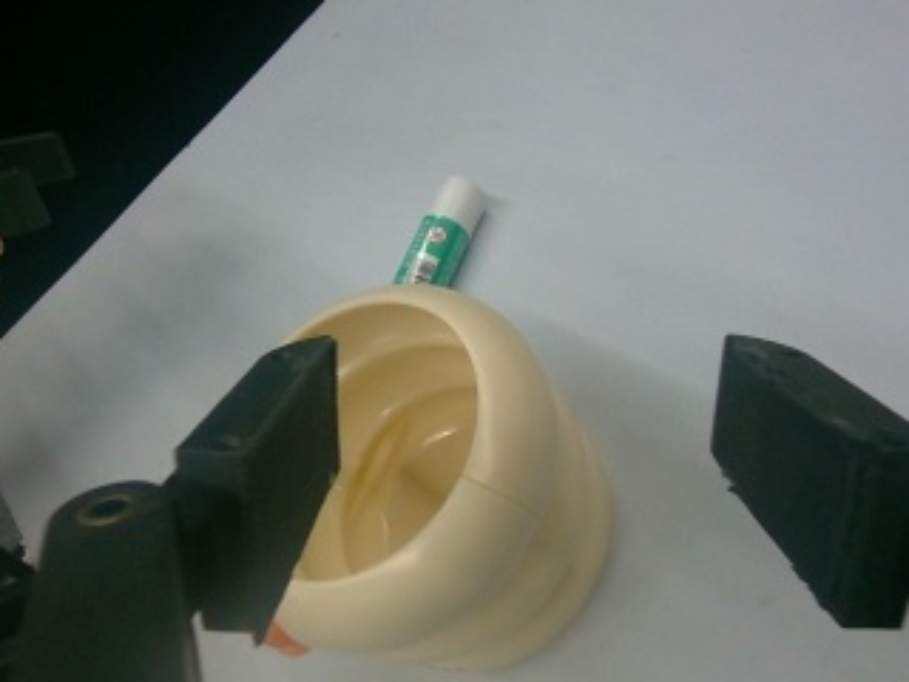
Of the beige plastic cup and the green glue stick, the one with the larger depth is the green glue stick.
